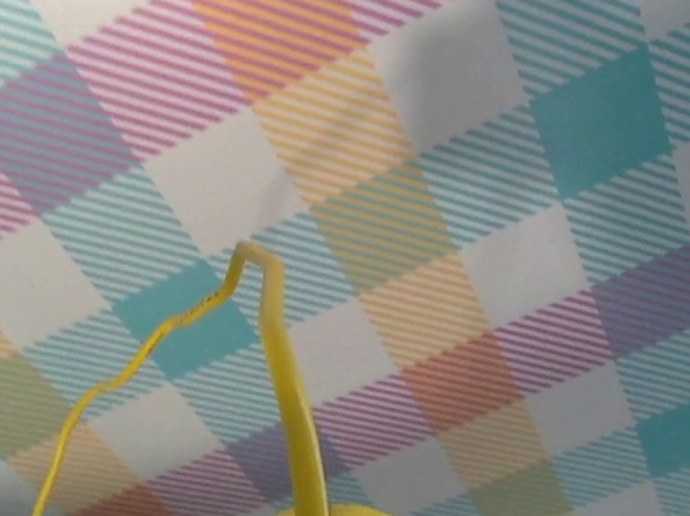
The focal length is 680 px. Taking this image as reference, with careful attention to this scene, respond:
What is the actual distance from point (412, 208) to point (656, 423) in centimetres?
34.6

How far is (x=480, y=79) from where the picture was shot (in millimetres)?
475

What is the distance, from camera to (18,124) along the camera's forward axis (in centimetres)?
45.0

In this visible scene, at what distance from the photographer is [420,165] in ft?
1.640

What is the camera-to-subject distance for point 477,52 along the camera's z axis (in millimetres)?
466

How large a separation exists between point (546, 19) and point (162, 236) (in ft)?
1.013

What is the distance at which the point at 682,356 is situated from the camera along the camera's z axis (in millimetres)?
614

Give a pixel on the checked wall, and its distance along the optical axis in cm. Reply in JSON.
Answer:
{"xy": [556, 129], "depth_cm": 49.9}

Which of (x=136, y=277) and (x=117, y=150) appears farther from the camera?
(x=136, y=277)

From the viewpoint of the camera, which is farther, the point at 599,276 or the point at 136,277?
the point at 599,276

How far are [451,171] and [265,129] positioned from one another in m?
0.140

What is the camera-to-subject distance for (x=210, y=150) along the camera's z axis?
1.558 ft

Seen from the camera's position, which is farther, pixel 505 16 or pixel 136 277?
pixel 136 277

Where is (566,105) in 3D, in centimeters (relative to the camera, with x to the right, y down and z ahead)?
(15.8, -10.8, 49.1)

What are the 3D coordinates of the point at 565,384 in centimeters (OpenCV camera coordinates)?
(20.0, 11.5, 61.5)

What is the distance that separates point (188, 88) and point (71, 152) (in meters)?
0.094

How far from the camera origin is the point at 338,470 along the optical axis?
637 millimetres

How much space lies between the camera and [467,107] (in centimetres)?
48.3
